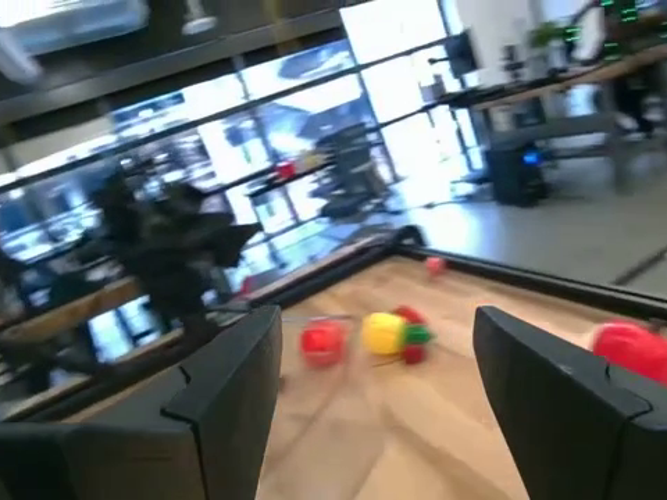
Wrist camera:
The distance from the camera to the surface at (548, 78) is 319 centimetres.
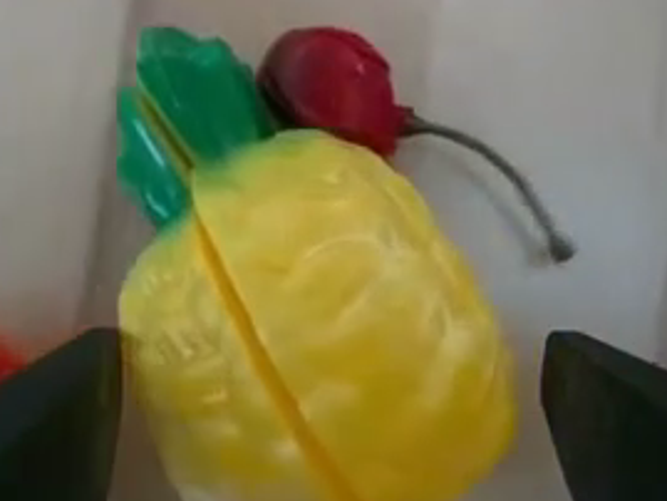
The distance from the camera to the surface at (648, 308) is 14 centimetres.
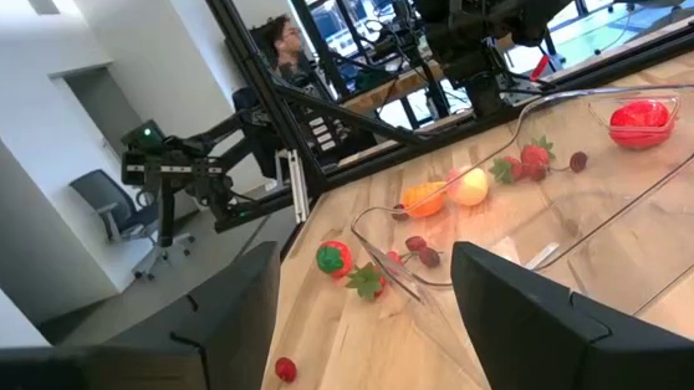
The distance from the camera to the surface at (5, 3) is 310 centimetres.
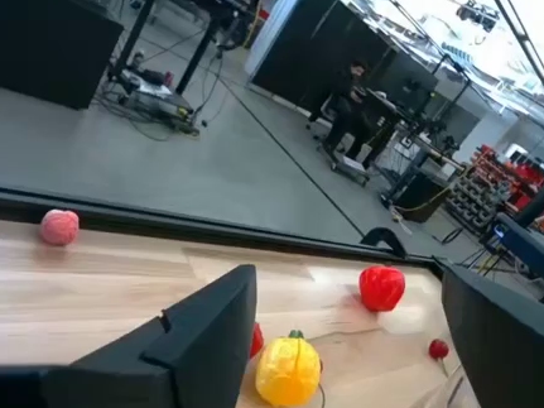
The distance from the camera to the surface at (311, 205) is 323 centimetres.
